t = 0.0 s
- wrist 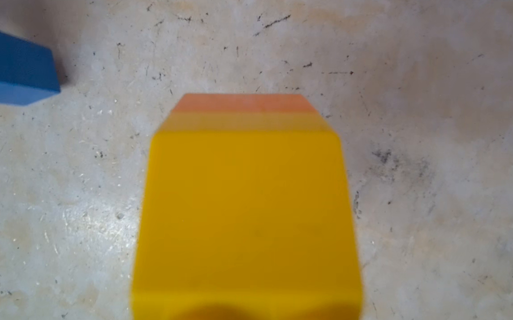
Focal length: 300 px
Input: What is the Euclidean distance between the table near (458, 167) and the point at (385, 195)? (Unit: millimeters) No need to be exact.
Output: Around 49 mm.
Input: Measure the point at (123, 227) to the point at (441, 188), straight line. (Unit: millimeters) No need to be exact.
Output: That's roughly 228 mm.
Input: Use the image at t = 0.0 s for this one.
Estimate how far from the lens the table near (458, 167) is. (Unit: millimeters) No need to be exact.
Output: Maybe 209 mm.
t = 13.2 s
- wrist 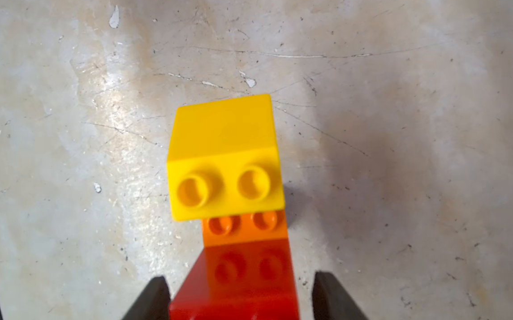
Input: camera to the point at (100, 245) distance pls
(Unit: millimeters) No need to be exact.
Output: Roughly 237 mm.
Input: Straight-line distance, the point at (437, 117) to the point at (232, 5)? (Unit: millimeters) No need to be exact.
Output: ~167 mm
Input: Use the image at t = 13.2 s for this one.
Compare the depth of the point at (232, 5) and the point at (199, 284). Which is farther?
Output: The more distant is the point at (232, 5).
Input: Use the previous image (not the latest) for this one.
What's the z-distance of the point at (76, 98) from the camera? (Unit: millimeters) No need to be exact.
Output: 218 mm or so.
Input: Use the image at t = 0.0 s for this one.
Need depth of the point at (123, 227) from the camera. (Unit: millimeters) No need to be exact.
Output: About 231 mm.
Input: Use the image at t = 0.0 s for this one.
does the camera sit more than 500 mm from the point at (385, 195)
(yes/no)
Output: No.
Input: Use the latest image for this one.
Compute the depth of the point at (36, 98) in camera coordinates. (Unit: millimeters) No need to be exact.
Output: 231 mm.
